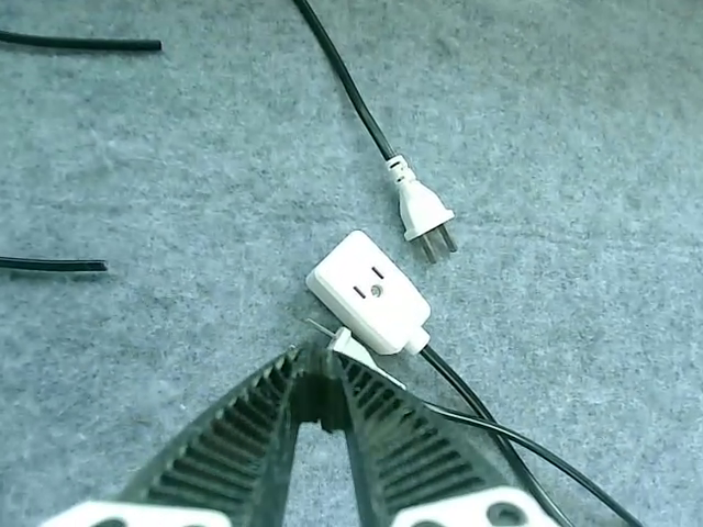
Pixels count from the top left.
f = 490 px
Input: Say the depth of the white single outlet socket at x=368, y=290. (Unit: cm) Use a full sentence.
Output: The range from the camera to the white single outlet socket at x=368, y=290 is 20.5 cm.
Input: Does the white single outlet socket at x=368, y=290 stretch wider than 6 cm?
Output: no
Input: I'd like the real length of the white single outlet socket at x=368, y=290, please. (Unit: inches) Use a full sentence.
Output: Lengthwise, the white single outlet socket at x=368, y=290 comes in at around 2.2 in.
